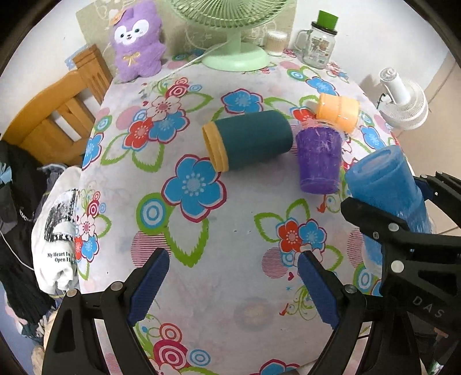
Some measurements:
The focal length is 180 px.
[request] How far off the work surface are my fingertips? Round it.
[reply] Roughly 8 cm.
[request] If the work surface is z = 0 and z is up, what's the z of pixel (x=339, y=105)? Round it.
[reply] Roughly 5 cm.
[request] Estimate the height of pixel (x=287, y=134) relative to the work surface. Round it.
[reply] Roughly 4 cm.
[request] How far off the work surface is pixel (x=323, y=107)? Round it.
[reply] Roughly 4 cm.
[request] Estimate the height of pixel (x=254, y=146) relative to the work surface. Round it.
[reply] Roughly 4 cm.
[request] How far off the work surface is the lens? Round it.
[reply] Roughly 21 cm.
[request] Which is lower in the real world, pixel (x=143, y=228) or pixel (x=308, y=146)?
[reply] Pixel (x=143, y=228).
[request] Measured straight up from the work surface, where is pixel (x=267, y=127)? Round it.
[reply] Roughly 5 cm.
